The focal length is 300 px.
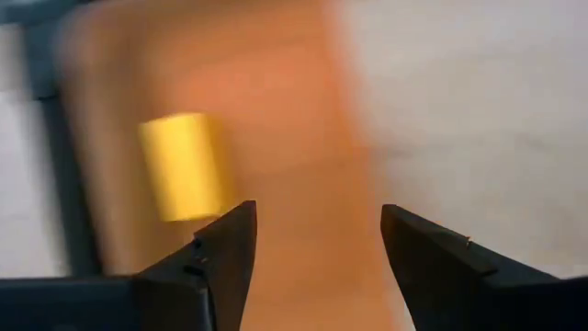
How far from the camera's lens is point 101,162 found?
0.212 metres

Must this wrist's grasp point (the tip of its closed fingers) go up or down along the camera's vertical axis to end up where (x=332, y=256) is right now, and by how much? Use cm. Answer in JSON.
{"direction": "down", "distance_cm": 3.8}

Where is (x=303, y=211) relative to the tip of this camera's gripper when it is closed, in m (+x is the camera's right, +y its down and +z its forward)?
(-0.005, 0.009, 0.087)

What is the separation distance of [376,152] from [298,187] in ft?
0.180

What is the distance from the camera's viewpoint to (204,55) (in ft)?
0.659

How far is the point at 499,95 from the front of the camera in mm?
179

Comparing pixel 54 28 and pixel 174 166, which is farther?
pixel 54 28

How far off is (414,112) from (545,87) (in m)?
0.076

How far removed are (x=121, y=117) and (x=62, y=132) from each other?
4.0cm

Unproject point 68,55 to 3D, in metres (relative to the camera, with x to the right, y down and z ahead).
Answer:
(-0.162, -0.080, 0.209)

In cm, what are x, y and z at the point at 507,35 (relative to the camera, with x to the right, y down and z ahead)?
(12.7, -8.0, 17.7)

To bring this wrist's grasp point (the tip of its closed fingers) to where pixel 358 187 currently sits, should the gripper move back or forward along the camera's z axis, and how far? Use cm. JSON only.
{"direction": "forward", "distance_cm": 8.2}

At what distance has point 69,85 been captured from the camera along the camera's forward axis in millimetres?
208

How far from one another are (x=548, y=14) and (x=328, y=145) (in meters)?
0.150

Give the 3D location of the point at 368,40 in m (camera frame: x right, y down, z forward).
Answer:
(0.046, -0.081, 0.188)

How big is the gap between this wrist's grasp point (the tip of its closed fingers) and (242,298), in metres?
0.041

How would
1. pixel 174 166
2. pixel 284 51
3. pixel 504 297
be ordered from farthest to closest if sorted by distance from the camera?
pixel 284 51
pixel 174 166
pixel 504 297

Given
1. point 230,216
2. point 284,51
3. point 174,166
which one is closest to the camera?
point 230,216

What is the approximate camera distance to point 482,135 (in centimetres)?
18.1

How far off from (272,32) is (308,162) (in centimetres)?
8.8

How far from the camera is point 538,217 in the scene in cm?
17.8

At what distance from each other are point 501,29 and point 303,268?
19.2 centimetres

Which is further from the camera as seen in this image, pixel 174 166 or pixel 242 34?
pixel 242 34

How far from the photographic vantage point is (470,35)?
0.590ft

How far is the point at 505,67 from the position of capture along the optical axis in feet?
0.583

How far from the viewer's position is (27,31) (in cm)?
19.7
